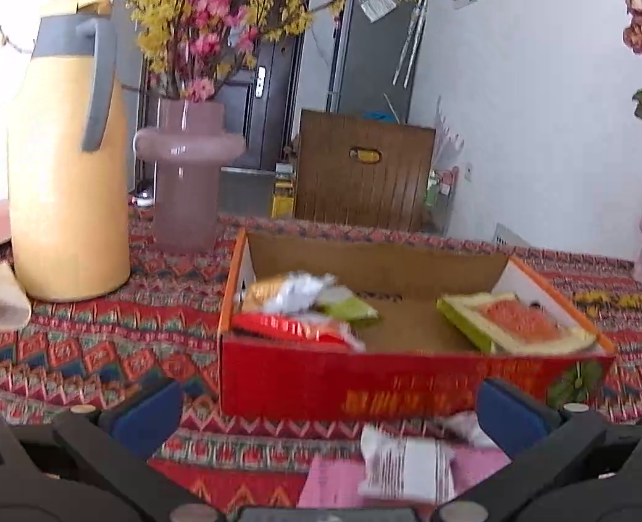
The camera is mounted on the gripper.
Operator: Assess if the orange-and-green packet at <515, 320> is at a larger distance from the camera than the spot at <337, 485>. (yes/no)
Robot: yes
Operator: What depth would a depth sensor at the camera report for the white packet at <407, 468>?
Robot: 9.4 inches
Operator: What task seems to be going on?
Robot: Sorting packets into a box
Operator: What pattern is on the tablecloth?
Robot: Colourful geometric zigzags and diamonds
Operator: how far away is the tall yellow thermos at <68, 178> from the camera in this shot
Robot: 15.3 inches
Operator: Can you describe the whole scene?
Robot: An open cardboard box holding several packets sits on a table with a patterned red cloth, with more packets in front of it near the gripper. A yellow jug and a pinkish vase of flowers stand to the left. Behind the table are a white wall, a dark door and a brown panel-like object.
